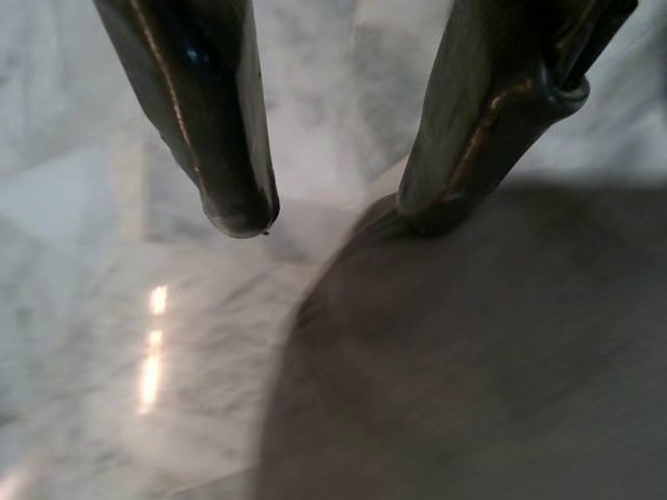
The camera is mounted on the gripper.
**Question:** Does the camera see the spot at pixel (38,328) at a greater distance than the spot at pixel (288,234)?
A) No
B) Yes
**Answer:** B)

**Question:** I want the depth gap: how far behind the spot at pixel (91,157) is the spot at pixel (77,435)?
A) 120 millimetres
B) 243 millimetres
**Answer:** A)

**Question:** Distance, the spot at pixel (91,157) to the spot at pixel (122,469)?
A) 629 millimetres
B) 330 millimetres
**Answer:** A)

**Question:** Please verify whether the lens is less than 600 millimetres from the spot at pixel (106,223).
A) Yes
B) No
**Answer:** B)

